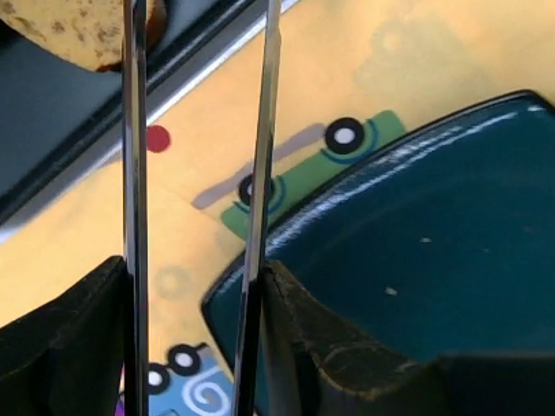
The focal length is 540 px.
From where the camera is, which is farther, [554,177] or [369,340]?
[554,177]

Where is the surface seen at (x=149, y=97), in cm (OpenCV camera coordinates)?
(-6.1, -5.3, 25.2)

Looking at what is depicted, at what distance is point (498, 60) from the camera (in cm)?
23.6

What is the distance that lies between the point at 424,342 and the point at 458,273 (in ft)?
0.115

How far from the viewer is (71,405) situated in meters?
0.095

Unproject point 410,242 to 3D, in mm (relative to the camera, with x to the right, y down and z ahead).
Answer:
(57, 15, 241)

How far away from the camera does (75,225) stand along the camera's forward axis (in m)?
0.268

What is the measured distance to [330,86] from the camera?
0.244 metres

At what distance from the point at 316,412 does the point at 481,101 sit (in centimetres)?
19.4

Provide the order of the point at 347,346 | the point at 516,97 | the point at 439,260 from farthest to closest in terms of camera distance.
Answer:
the point at 439,260 > the point at 516,97 > the point at 347,346

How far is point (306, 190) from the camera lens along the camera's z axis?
24.8 cm

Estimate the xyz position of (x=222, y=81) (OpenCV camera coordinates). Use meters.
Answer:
(-0.026, -0.059, 0.248)

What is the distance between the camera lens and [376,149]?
24.3 centimetres

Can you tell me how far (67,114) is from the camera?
0.841 ft

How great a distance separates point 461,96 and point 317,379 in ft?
0.630

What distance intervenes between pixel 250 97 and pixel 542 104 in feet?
0.387

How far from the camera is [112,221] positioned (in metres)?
0.265

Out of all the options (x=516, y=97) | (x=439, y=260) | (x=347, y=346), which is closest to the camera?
(x=347, y=346)

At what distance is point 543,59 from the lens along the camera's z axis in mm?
234

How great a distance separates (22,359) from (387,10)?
21.1 cm

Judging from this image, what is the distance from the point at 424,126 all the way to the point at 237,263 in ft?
0.323

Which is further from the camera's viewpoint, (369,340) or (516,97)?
(516,97)

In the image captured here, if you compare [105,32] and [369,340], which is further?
[105,32]
